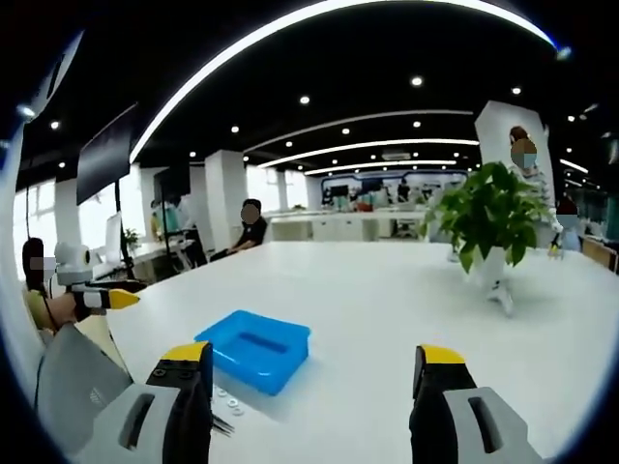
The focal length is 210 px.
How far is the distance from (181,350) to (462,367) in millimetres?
199

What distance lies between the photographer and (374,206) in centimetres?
486.0

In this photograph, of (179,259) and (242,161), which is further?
(242,161)

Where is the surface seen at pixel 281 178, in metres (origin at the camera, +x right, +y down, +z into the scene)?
(-0.792, -1.814, 5.051)

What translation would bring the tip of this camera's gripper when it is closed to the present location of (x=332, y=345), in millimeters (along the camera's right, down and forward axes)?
(31, 110, 207)

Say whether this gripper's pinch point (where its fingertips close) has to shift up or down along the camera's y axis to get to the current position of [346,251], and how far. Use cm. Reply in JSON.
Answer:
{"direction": "up", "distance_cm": 4.5}

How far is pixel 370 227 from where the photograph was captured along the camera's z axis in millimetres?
2954

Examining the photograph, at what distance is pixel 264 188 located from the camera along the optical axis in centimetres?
513.9

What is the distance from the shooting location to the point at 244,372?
0.764ft

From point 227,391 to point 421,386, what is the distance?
0.869ft

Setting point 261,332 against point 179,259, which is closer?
point 261,332

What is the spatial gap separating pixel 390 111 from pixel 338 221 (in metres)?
2.312

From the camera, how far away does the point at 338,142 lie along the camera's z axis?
175.78 inches

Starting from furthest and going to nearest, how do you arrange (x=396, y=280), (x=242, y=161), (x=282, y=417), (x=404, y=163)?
(x=404, y=163) → (x=242, y=161) → (x=396, y=280) → (x=282, y=417)

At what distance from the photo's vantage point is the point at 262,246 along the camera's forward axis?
125.8cm

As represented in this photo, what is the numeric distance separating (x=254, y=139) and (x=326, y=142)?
1.764 m

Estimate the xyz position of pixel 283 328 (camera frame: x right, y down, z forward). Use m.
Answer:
(-0.049, 0.135, 0.327)

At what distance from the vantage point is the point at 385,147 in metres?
4.591

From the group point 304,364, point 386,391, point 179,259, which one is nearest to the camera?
point 386,391

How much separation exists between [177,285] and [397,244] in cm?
104.9

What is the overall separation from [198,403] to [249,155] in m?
5.270

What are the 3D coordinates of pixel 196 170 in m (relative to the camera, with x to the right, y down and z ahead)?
(-2.670, -1.798, 3.945)

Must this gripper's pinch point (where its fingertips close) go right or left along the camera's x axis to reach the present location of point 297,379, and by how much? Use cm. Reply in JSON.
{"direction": "left", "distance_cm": 2.6}

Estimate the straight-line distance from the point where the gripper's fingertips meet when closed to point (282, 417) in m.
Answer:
0.167

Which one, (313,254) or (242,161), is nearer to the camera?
(313,254)

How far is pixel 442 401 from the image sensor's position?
0.065 meters

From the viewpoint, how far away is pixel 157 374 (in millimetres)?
80
